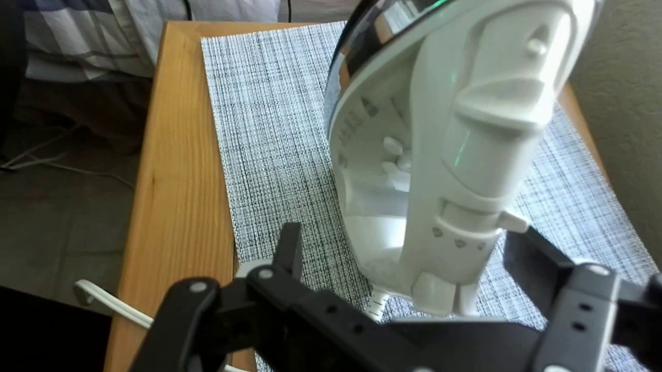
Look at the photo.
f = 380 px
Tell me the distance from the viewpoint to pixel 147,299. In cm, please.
26.9 centimetres
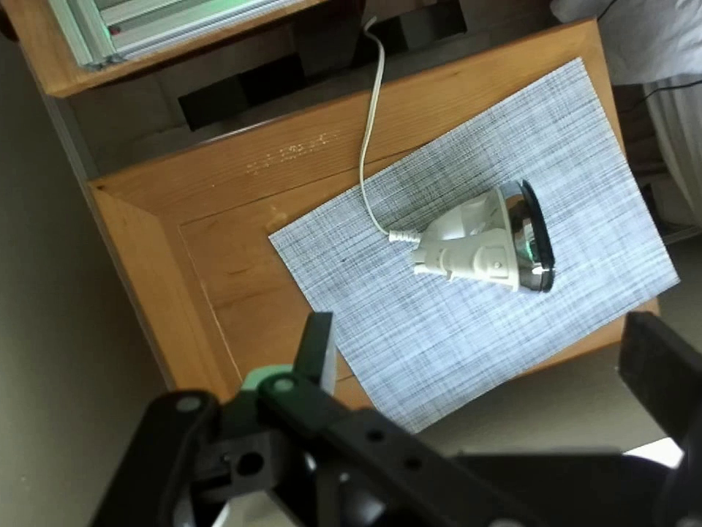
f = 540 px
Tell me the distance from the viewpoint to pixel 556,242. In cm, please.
68.8 centimetres
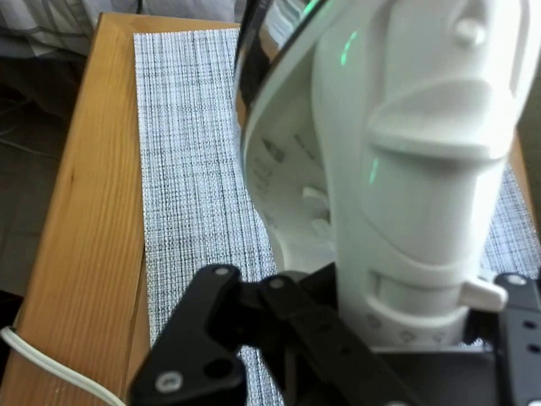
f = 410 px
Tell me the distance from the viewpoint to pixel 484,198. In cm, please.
9.1 centimetres
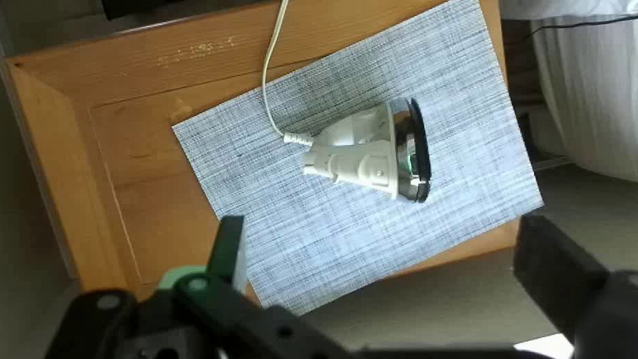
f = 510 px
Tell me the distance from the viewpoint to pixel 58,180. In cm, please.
65.9 centimetres
